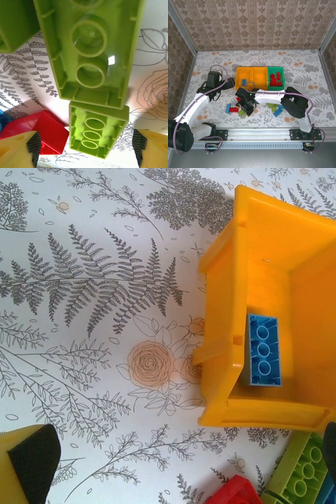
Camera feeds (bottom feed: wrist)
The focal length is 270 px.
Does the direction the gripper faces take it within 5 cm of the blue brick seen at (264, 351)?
no
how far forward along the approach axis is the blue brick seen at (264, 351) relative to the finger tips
14.7 cm from the fingertips.
